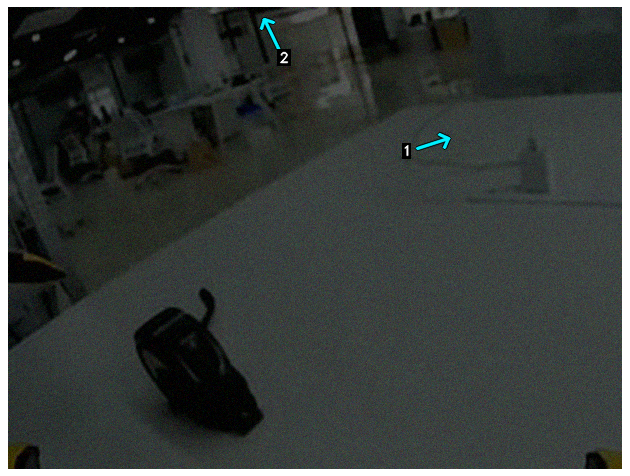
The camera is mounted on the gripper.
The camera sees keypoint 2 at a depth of 4799 mm.
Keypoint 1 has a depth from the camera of 864 mm.
